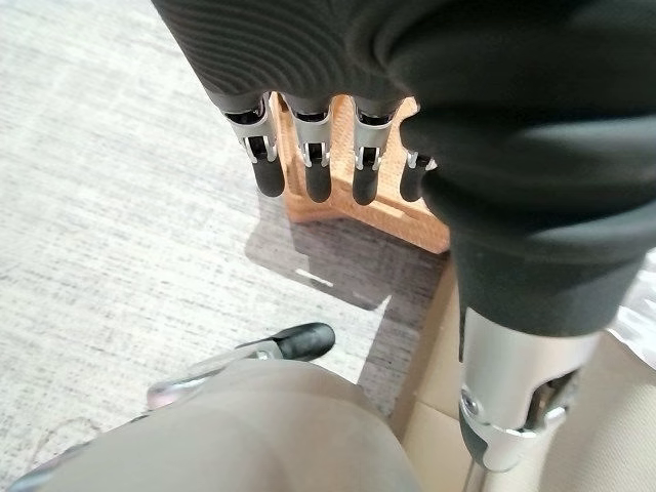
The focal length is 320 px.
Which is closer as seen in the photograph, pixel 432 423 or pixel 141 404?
pixel 432 423

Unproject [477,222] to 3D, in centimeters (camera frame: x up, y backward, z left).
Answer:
(0.7, -5.5, -2.4)

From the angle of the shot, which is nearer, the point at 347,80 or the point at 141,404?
the point at 347,80

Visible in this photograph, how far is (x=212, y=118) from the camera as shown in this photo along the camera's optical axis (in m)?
0.65

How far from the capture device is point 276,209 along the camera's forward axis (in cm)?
63.3

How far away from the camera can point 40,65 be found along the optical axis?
25.08 inches

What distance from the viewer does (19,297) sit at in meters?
0.56

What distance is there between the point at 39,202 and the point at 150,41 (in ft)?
1.31

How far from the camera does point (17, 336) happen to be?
1.782 feet

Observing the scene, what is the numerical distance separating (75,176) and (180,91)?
0.872 ft

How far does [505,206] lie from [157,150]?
72.8cm

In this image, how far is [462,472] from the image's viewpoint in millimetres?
345

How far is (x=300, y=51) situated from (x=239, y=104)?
1.66 inches

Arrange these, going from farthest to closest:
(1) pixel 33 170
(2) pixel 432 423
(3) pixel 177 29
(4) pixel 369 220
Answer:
(1) pixel 33 170 → (4) pixel 369 220 → (2) pixel 432 423 → (3) pixel 177 29

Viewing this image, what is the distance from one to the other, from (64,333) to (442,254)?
71.6 cm

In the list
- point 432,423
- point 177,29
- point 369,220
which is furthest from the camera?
point 369,220

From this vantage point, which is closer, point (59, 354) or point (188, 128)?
point (59, 354)

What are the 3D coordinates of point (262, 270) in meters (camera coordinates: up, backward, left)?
(-0.011, -0.609, 0.143)

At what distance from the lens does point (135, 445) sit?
0.12 metres

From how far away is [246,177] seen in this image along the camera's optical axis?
63.9cm

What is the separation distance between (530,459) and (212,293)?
52.5cm

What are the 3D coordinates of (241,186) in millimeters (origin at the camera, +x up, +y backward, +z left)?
(158, -635, 192)

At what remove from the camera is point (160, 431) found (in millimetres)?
135
